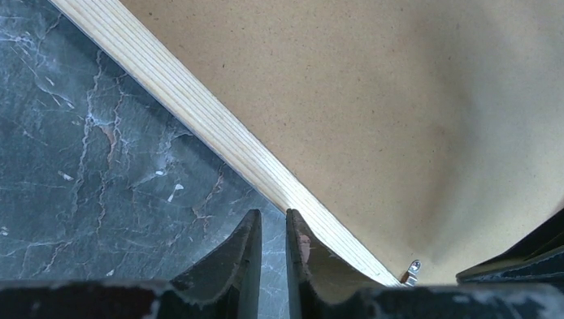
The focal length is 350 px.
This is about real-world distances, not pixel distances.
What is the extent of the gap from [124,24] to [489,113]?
19.3cm

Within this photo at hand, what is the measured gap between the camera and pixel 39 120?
0.13m

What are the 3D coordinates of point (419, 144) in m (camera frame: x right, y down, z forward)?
(0.073, -0.008, 0.188)

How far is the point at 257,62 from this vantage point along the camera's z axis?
0.14 metres

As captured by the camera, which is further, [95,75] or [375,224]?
[375,224]

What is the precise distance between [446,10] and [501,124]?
0.259 feet

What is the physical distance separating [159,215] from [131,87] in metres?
0.06

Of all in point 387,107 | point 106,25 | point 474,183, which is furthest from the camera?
point 474,183

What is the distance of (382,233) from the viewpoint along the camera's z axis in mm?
189

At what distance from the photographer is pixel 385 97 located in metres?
0.17

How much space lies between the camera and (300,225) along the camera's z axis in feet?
0.39

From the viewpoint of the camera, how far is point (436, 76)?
183mm

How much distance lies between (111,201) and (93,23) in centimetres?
6.9

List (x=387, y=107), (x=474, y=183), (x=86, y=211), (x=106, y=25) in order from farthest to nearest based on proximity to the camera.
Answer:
(x=474, y=183)
(x=387, y=107)
(x=86, y=211)
(x=106, y=25)

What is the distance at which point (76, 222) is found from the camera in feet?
0.46

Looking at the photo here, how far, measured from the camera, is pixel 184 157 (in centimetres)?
15.1

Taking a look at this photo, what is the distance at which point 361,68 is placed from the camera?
6.49 inches

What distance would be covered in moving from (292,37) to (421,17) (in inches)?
2.76

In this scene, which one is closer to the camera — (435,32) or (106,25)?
(106,25)

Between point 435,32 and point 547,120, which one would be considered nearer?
point 435,32

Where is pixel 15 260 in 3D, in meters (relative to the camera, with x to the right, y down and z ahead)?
(-0.104, 0.039, 0.133)

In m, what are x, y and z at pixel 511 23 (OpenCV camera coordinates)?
(0.128, -0.075, 0.198)

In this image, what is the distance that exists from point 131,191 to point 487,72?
7.66 inches
